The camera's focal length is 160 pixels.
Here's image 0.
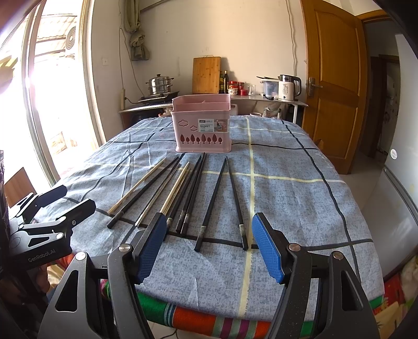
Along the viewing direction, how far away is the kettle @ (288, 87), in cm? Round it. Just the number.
106
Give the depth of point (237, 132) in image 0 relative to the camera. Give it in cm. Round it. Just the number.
52
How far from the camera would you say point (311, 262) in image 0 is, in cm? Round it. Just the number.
6
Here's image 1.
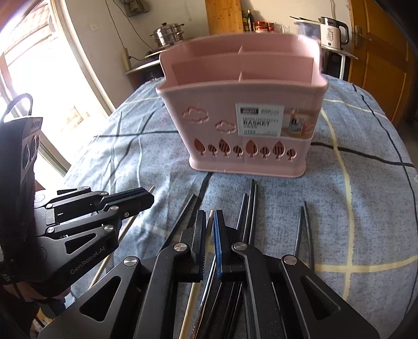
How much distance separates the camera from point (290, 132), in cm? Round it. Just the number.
12
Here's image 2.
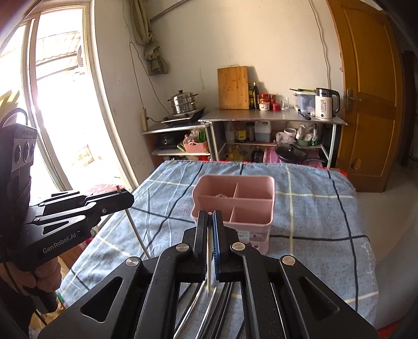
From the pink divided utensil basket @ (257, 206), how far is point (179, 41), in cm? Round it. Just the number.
186
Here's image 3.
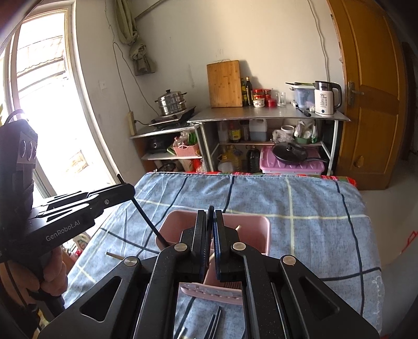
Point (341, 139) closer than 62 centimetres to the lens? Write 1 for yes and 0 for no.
0
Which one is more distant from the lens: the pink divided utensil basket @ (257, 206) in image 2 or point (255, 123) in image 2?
point (255, 123) in image 2
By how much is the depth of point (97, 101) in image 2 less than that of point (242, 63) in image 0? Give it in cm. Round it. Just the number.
32
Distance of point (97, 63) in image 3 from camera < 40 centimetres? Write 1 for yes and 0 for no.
0
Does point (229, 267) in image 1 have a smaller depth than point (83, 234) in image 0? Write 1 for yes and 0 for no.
1
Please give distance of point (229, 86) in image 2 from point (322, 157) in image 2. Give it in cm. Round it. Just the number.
109
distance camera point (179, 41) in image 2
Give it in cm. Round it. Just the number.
127
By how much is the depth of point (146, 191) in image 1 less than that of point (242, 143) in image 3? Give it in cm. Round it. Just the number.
129
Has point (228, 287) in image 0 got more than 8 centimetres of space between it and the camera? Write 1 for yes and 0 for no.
1
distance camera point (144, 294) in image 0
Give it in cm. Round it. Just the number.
13
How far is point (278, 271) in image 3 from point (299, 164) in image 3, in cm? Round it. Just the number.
122
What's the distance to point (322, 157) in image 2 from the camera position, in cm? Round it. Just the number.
117
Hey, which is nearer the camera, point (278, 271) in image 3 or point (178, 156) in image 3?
point (278, 271) in image 3
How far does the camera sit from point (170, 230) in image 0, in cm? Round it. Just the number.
21
